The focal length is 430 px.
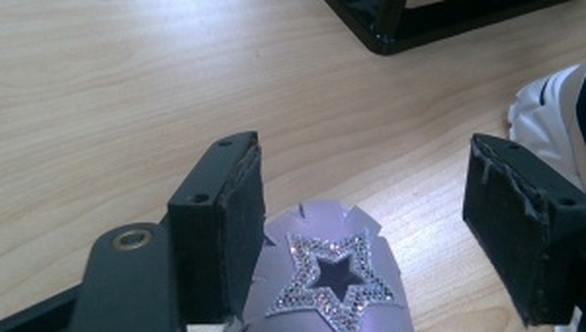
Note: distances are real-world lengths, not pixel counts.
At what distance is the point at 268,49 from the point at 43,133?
0.461ft

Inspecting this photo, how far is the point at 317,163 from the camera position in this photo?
23.9 cm

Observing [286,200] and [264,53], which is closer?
[286,200]

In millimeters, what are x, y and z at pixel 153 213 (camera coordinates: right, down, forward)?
(-67, 23, 213)

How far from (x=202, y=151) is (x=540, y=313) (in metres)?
0.190

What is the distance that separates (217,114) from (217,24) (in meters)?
0.083

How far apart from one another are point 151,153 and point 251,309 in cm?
11.7

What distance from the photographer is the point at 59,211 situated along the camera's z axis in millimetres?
210

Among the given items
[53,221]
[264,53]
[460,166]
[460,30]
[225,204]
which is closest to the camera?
[225,204]

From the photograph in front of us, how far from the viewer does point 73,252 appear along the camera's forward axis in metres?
0.199

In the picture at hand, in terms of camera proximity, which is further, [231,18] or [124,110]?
[231,18]

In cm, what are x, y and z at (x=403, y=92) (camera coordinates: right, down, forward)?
(7.4, -4.9, 27.9)

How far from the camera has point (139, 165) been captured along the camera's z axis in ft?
0.750

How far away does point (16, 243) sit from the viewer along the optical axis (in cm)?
20.0

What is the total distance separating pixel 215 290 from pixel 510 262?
6.1cm

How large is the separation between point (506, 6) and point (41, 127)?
34.2 centimetres

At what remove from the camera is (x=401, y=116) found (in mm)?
266

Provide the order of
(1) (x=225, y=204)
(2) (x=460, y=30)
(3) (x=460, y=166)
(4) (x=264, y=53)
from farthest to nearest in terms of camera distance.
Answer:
(2) (x=460, y=30) > (4) (x=264, y=53) > (3) (x=460, y=166) > (1) (x=225, y=204)

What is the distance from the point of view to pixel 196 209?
0.077 m

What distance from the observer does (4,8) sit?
0.288 m

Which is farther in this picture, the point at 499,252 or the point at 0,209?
the point at 0,209

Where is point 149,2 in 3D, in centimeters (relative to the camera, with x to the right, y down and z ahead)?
(-9.9, -11.3, 30.7)

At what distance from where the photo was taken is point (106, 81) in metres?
0.261
